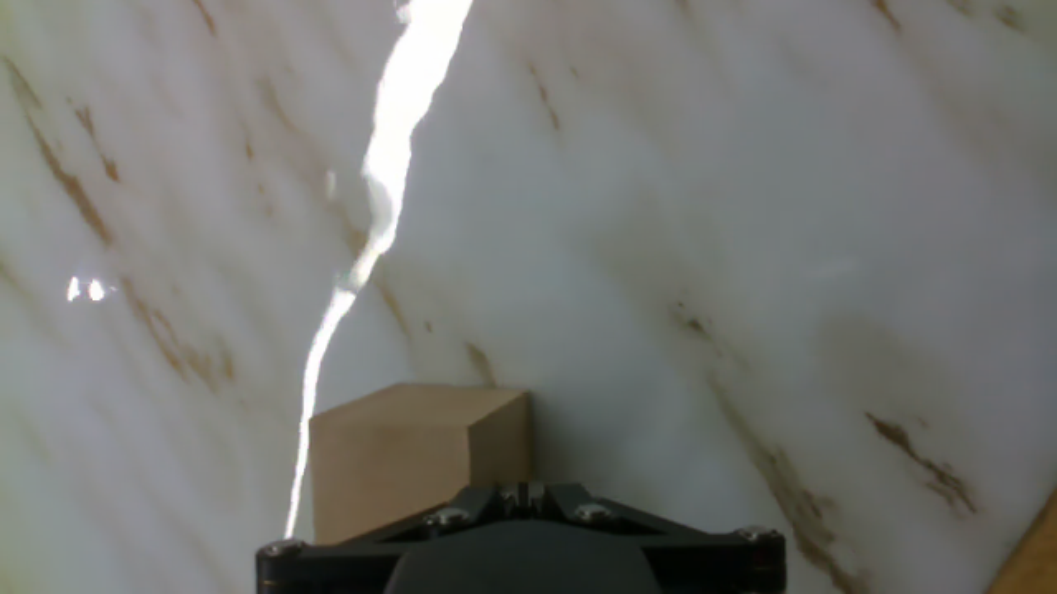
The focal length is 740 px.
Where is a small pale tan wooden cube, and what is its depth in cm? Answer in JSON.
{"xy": [417, 443], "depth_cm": 23.1}
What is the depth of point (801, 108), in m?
0.26
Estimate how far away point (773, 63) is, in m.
0.26
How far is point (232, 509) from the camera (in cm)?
34.0
